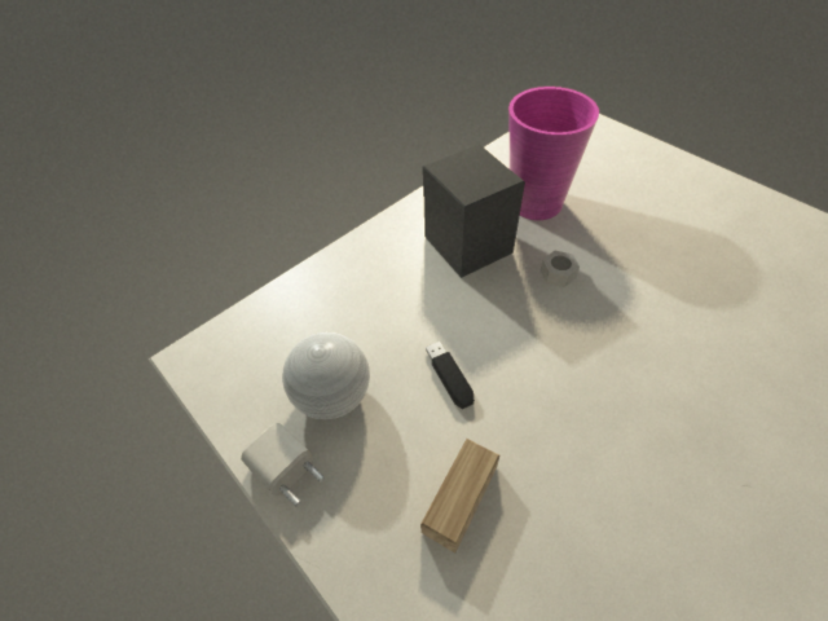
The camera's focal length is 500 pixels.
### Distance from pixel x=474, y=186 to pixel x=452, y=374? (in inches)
5

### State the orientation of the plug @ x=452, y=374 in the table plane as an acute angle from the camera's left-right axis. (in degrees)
65

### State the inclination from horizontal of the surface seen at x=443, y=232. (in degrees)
90

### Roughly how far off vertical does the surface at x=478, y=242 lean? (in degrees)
0

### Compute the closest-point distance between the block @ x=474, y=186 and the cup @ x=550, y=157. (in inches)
1

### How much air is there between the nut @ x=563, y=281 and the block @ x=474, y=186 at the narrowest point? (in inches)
1

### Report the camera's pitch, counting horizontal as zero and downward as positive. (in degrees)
52

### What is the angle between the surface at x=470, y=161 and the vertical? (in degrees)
90

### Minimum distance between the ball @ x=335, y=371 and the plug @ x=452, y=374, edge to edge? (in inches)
2

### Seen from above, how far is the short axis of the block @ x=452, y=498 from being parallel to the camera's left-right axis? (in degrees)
33

